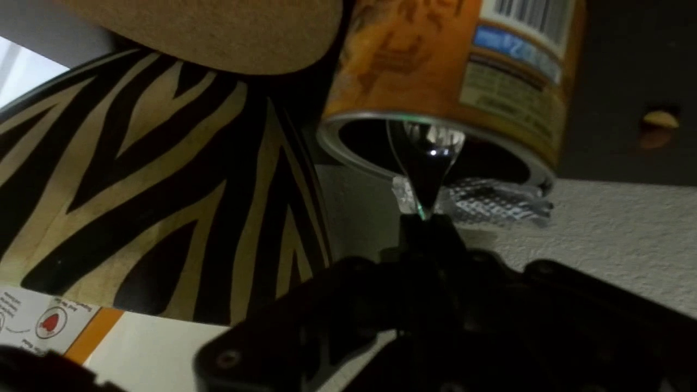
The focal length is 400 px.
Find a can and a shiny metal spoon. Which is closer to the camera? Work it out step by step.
Can: at (460, 64), depth ≈ 9.7 cm
Shiny metal spoon: at (427, 145), depth ≈ 14.6 cm
Comparison: 9.7 < 14.6
Closer: can
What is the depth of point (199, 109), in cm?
24.6
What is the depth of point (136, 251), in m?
0.192
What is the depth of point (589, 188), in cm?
28.8
